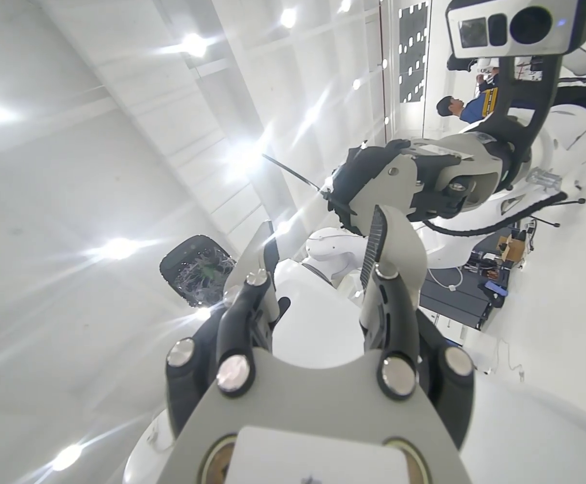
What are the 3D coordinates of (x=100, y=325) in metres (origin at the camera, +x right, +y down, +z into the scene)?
(-3.078, 1.304, 4.080)

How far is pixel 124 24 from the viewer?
10.264 ft

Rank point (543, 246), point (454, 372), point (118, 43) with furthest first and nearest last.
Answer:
point (118, 43)
point (543, 246)
point (454, 372)

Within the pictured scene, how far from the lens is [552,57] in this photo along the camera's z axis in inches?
3.65

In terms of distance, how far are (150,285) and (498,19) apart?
16.811 ft

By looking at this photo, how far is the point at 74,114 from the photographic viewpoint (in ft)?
10.76

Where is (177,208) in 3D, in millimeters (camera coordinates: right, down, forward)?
(-2203, -682, 4437)

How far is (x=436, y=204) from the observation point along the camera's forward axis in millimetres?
127

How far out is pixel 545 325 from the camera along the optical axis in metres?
2.05

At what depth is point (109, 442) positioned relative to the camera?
4312mm

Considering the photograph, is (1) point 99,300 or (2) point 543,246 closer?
(2) point 543,246

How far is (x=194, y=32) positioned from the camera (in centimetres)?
362.8

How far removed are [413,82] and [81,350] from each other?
31.839ft

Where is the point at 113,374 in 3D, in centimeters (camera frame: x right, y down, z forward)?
(-302.0, 222.5, 435.0)

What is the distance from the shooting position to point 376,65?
5.79m

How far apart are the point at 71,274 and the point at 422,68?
9101 millimetres

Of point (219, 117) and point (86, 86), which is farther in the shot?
point (219, 117)

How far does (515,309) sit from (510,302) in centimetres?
38.9

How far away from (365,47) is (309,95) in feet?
8.13

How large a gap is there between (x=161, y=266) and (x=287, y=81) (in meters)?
5.51

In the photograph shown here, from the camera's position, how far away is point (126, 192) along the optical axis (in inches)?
155.11

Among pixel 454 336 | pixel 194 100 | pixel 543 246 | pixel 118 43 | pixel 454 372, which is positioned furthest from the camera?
pixel 454 336
